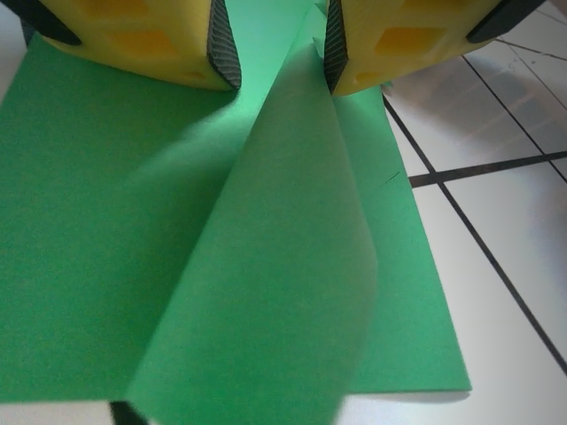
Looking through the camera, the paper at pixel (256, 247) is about 63 mm away.
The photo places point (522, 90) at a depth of 213 mm.
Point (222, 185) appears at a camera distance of 69 mm.
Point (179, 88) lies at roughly 79 mm from the camera.
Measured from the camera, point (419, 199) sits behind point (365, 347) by 35 mm.
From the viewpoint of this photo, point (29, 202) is 53 mm away.
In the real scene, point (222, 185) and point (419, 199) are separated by 60 mm, point to point.
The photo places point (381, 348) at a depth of 68 mm.
